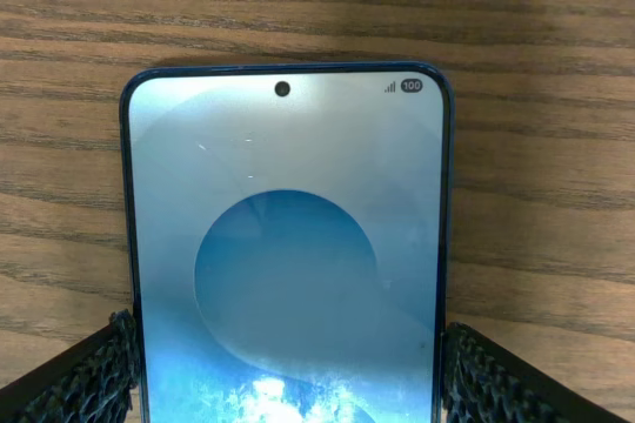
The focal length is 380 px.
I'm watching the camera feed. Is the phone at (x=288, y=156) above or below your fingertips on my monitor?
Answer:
Above.
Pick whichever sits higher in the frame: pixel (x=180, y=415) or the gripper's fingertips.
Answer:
The gripper's fingertips.
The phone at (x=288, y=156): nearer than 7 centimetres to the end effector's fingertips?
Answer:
Yes.
